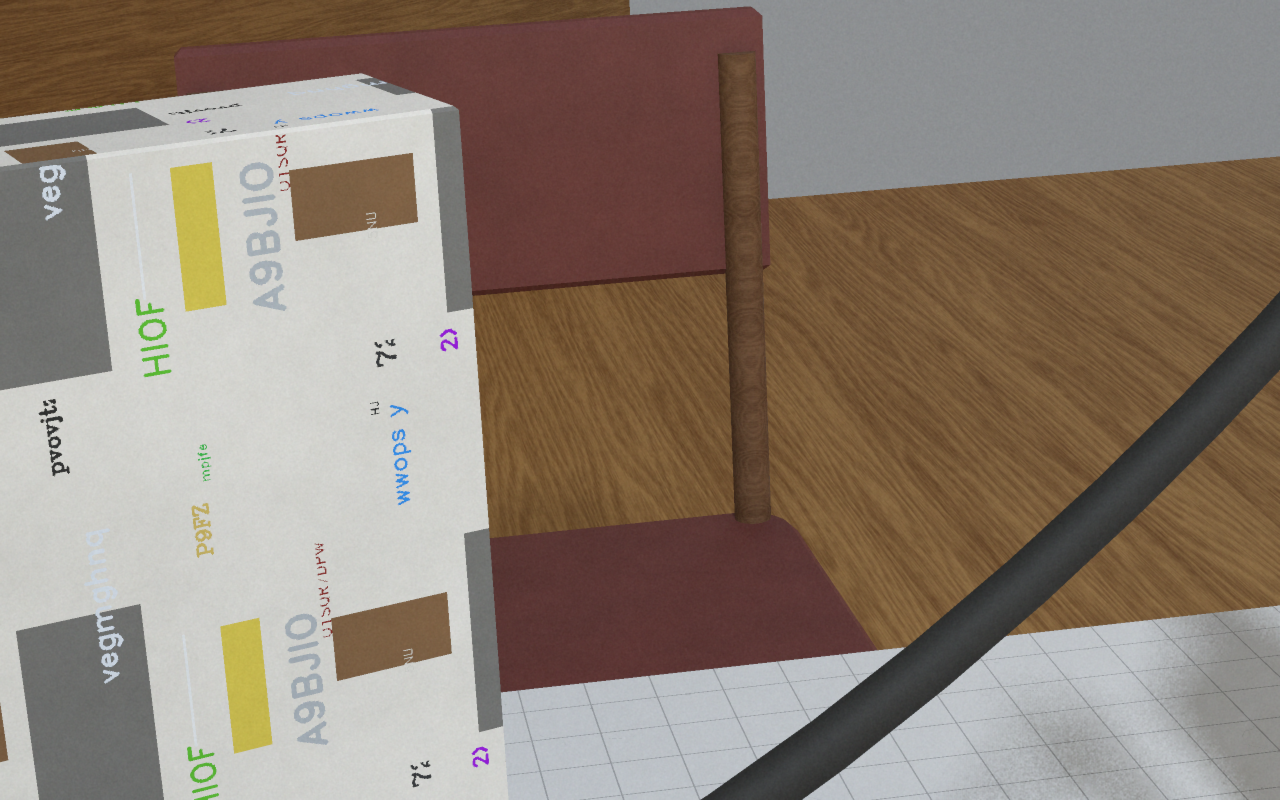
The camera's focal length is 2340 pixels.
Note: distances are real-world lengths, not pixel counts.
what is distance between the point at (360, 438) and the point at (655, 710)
Just about 41.0 centimetres.
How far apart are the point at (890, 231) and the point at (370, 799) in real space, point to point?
Looks like 419.9 centimetres.
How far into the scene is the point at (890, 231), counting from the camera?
464.7 centimetres from the camera.
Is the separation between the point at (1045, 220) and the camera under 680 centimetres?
Yes.
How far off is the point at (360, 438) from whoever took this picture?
The depth is 48.4 centimetres.
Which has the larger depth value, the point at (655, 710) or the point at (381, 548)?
The point at (655, 710) is the farther one.
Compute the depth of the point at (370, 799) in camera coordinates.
Estimated at 50.6 centimetres.
